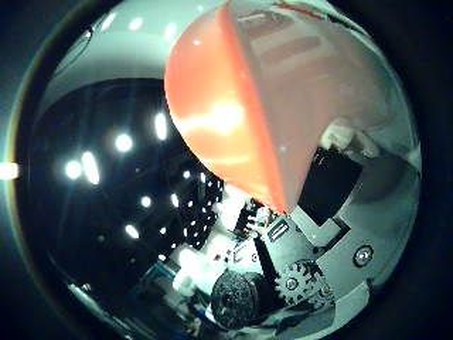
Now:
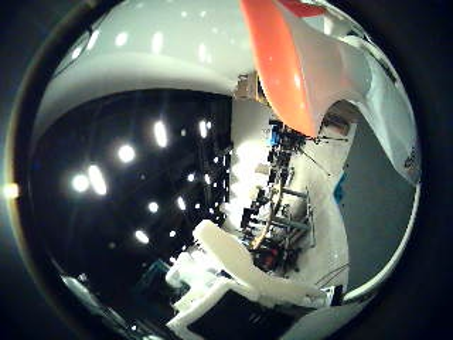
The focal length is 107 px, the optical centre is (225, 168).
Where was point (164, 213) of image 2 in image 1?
[157, 209]
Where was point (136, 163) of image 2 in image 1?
[133, 154]
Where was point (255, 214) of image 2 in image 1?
[253, 216]
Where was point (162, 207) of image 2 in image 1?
[154, 202]
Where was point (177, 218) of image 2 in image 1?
[169, 216]
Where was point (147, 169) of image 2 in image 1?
[144, 160]
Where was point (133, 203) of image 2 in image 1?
[126, 196]
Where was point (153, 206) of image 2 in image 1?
[146, 200]
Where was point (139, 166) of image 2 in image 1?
[136, 157]
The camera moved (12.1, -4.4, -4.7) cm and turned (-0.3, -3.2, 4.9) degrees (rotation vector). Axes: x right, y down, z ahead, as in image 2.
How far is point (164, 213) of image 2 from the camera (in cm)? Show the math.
Match in image 1: (157, 209)
Lens distortion: too large to triangulate
Depth by eye ≈ 366.3 cm
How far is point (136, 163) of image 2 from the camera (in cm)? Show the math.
Match in image 1: (133, 154)
Lens distortion: too large to triangulate
Depth by eye ≈ 254.2 cm
